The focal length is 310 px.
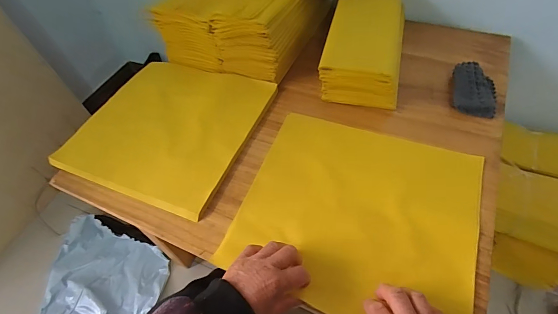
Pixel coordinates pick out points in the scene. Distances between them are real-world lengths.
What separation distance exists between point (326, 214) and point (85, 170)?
41.1 cm

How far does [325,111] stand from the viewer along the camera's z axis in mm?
584

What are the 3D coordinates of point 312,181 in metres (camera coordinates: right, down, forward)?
(0.052, 0.038, 0.483)

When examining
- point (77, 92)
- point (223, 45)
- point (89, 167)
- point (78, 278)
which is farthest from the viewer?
point (77, 92)

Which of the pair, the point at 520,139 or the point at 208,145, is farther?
the point at 520,139

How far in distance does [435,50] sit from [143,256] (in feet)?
2.967

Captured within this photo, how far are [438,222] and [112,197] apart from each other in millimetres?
492

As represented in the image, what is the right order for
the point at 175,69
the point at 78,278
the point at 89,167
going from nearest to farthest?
1. the point at 89,167
2. the point at 175,69
3. the point at 78,278

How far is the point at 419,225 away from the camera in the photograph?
429 millimetres

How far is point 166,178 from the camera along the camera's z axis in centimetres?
50.5

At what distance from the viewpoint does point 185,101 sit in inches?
24.25

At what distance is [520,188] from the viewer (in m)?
0.681

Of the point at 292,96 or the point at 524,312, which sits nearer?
the point at 292,96

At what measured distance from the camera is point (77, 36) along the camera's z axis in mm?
1119

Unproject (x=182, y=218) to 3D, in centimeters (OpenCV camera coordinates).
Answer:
(-14.3, 9.1, 46.5)

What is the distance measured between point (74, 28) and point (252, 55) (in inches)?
35.04

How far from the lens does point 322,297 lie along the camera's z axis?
0.390 meters

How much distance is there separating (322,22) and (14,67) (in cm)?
90.5

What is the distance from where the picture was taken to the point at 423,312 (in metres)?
0.323

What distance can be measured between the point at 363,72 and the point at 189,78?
360mm

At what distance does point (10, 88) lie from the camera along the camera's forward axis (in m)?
0.935

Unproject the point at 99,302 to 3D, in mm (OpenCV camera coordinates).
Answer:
(-477, 386, 834)

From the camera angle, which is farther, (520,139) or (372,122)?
(520,139)
